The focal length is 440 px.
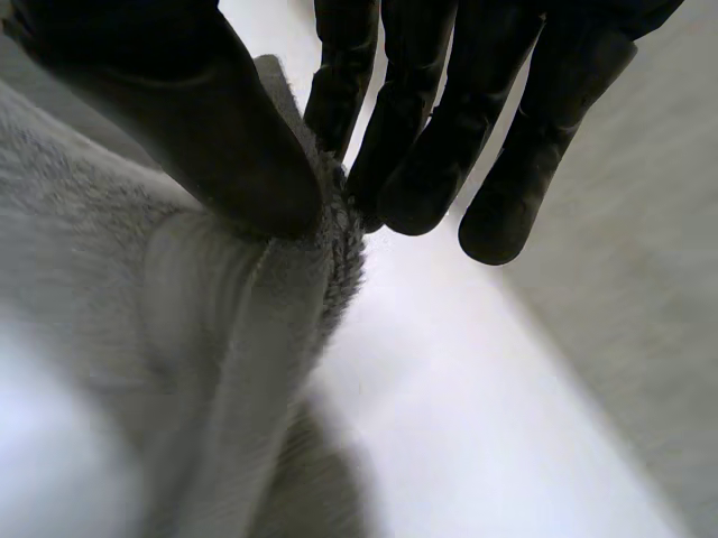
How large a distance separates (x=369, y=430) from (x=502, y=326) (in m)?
0.286

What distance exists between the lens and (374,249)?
1.558 ft

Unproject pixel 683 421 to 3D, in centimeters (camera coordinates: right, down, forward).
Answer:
(39.5, 18.8, 52.5)

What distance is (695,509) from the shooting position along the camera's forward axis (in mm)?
532

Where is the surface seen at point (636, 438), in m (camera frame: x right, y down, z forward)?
(0.361, 0.223, 0.560)

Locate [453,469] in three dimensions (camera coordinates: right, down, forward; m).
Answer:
(0.078, 0.162, 0.349)

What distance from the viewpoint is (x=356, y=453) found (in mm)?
303

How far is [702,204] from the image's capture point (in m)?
0.485

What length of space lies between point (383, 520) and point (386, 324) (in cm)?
17.1

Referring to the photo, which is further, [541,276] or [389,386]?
[541,276]

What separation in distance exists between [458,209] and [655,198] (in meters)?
0.245

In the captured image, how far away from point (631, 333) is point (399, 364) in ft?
1.125

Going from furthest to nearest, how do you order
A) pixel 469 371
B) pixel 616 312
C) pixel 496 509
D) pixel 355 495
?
pixel 616 312 > pixel 469 371 > pixel 496 509 > pixel 355 495

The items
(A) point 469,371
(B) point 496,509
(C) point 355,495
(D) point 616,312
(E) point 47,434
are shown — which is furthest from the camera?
(D) point 616,312

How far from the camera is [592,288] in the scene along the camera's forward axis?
56.8 centimetres

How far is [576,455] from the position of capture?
0.473 meters

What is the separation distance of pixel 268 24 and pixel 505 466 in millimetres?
670

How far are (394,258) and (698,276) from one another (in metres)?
0.347

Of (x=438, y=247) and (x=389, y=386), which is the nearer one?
(x=389, y=386)

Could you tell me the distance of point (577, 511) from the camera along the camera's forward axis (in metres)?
0.414

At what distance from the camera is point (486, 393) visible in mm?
443

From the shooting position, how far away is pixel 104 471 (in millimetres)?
207
